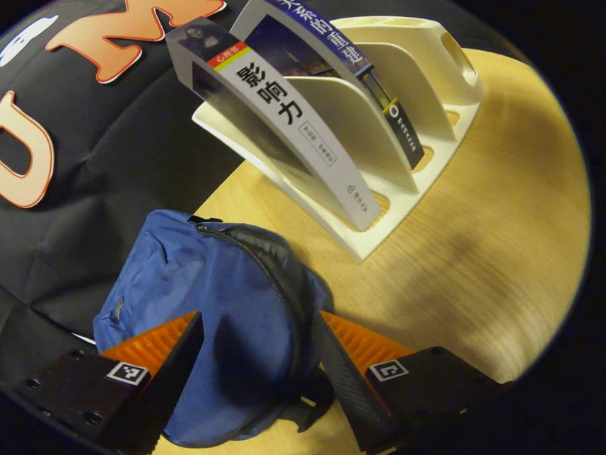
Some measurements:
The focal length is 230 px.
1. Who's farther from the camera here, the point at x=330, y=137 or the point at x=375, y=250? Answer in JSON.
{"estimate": "point at x=375, y=250"}
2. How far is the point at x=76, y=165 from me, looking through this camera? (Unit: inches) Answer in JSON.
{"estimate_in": 11.4}
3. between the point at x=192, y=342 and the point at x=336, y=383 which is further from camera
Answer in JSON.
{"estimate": "point at x=192, y=342"}
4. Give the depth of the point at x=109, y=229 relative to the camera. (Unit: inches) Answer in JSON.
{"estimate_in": 17.2}
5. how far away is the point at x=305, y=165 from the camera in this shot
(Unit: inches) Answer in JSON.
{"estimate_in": 6.4}
